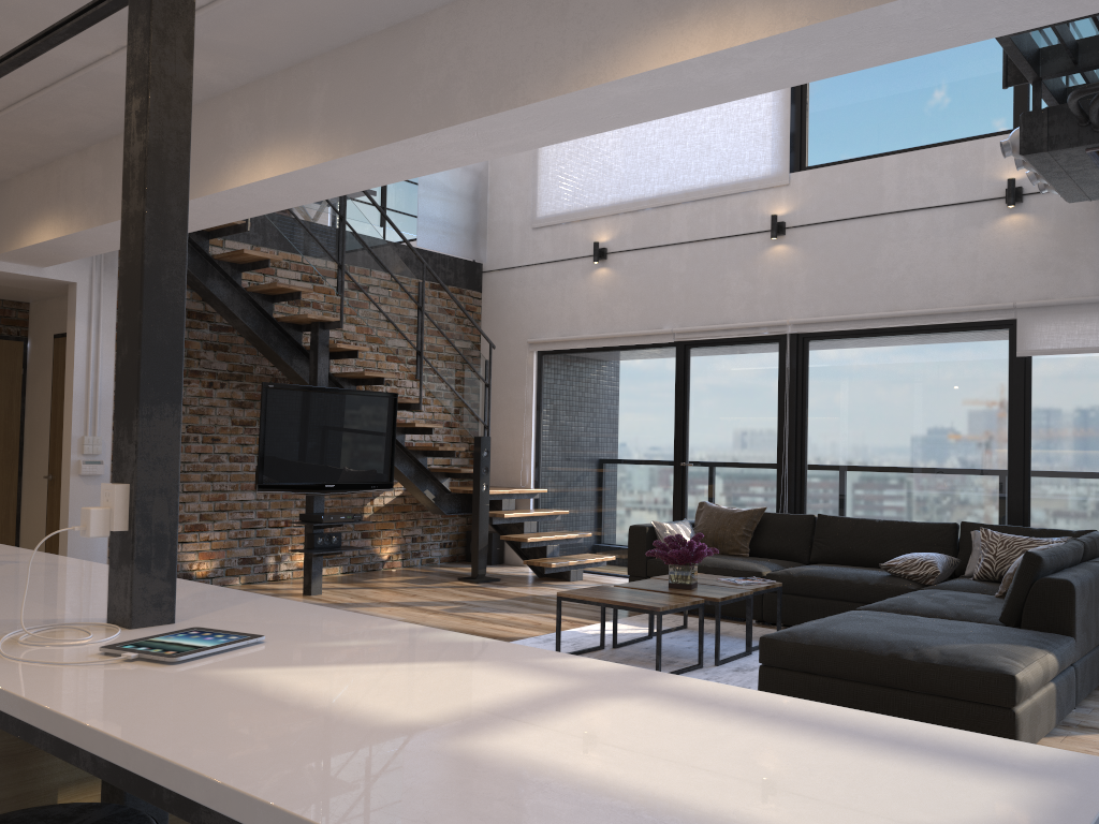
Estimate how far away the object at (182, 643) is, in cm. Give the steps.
Edge pixels: (101, 650), (264, 637)
Actual span ≈ 30.5 cm
Apparent span = √((264 − 101)² + (650 − 637)²) = 164 px
Focal length ≈ 950 px
Depth = focal length × actual span / apparent span = 950 × 30.5 / 164 = 176.7 cm
